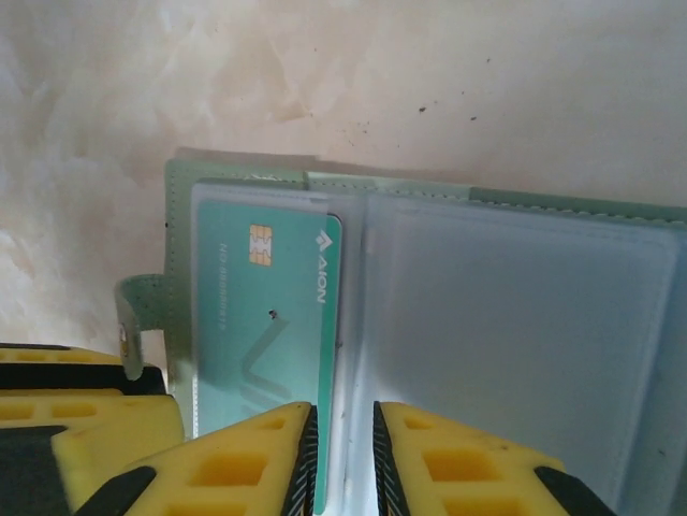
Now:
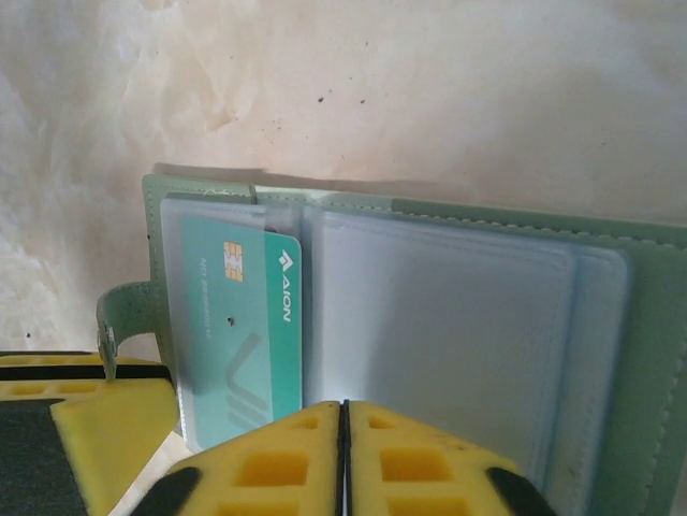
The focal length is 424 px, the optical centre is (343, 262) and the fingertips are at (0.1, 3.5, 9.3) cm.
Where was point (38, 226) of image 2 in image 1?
[17, 198]
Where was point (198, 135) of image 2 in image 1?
[256, 126]
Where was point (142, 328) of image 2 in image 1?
[147, 324]
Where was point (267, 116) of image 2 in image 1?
[352, 118]
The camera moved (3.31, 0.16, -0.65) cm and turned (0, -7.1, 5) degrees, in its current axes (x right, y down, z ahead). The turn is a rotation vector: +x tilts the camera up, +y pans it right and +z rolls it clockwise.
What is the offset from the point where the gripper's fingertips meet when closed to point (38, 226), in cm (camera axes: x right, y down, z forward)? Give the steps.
In image 1: (17, 198)
Lens distortion: small
Corrected for the turn = (17, 198) rotated by (0, 7.1, -5) degrees = (90, 227)
Parallax in x = 90 - 38 = 52 px
Pixels from centre = 90 - 343 = -253 px
Depth = (focal length × move right - pixels from centre × move ahead) / parallax = (424 × 3.31 - (-253) × (-0.65)) / 52 = (1403.44 - 164.45) / 52 = 1238.99 / 52 = 23.8 cm
Right of the camera ≈ -17.4 cm
Down from the camera ≈ -2.1 cm
Offset = (right, down, depth) - fingertips = (-17.4, -2.1, 23.8) - (0.1, 3.5, 9.3) = (-17.5, -5.6, 14.5) cm
If I closed now, would that point be between the fingertips? no
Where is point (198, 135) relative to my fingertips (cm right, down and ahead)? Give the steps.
In image 1: (256, 126)
Lens distortion: small
Corrected for the turn = (256, 126) rotated by (0, 7.1, -5) degrees = (298, 134)
Parallax in x = 298 - 198 = 100 px
Pixels from centre = 298 - 343 = -45 px
Depth = (focal length × move right - pixels from centre × move ahead) / parallax = (424 × 3.31 - (-45) × (-0.65)) / 100 = (1403.44 - 29.25) / 100 = 1374.19 / 100 = 13.7 cm
Right of the camera = (x - centre x) × depth / focal length = (198 - 343) × 13.7 / 424 = -4.7 cm
Down from the camera = (y - centre y) × depth / focal length = (135 - 262) × 13.7 / 424 = -4.1 cm
Offset = (right, down, depth) - fingertips = (-4.7, -4.1, 13.7) - (0.1, 3.5, 9.3) = (-4.8, -7.6, 4.4) cm
If I closed now, would that point be between the fingertips? no
